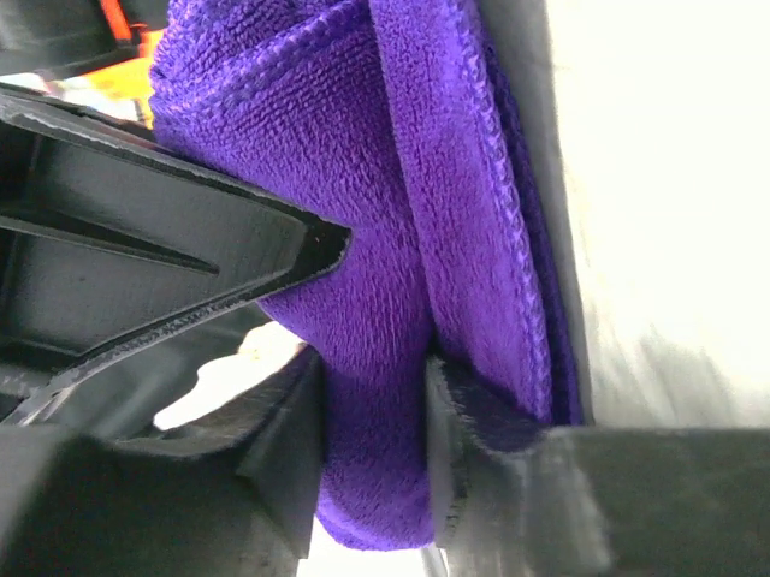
(1) Sighting down the gripper, is the towel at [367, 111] within 3.7 cm of that line? Yes or no?
Solution: no
(2) remaining TCP advance to the towel in centimeters? A rough figure will do. Number only.
Solution: 2
